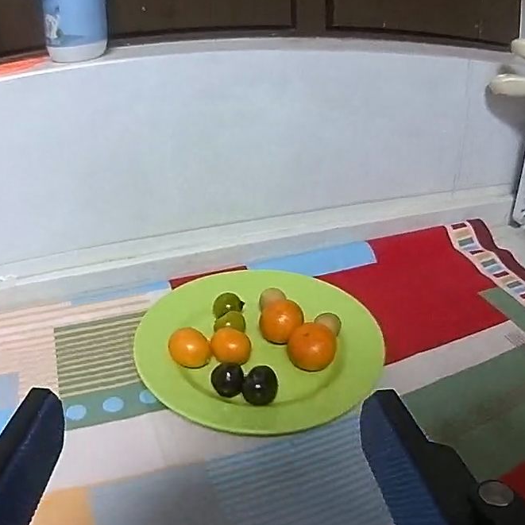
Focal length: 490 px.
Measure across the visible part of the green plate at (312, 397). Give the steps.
Real size ≈ 21.5 cm
Opposite edges: (134, 352), (384, 352)
Size in pixels = 384 - 134 = 250 px
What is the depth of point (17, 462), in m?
0.09
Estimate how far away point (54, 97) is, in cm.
40.5
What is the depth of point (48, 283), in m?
0.48
